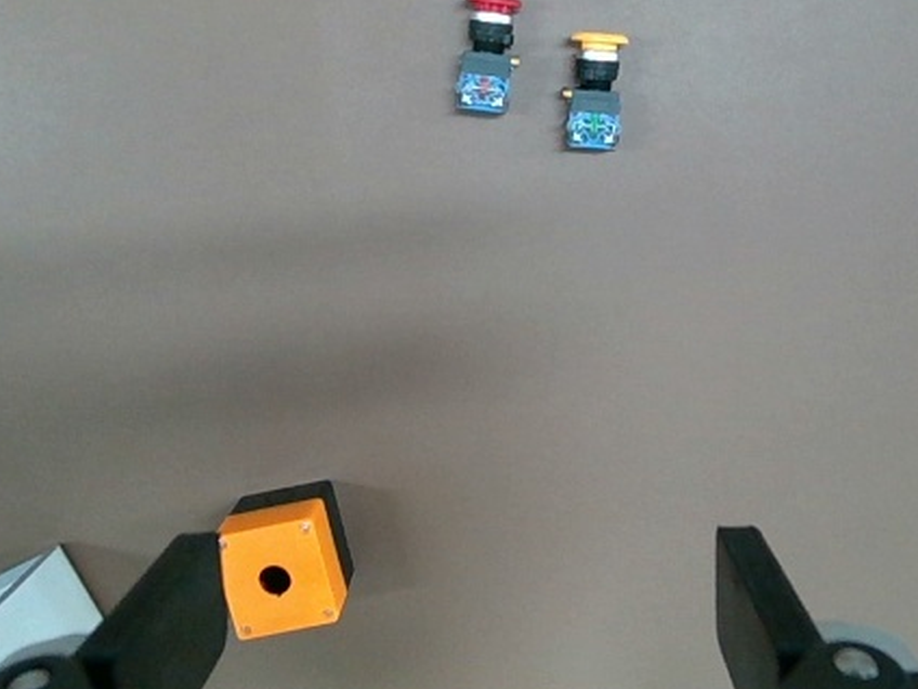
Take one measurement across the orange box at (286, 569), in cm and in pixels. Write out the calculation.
Real span: about 9.5 cm
Edges: (271, 493), (298, 629)
Apparent span = sqrt((298 - 271)^2 + (629 - 493)^2) = 139 px
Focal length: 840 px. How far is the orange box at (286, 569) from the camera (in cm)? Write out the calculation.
Distance = focal length * real span / apparent span = 840 * 9.5 / 139 = 57.4 cm
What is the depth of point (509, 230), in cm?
59.5
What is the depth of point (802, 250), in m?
0.600
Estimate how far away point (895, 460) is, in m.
0.624
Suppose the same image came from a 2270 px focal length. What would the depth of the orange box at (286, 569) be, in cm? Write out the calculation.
Distance = focal length * real span / apparent span = 2270 * 9.5 / 139 = 155.1 cm
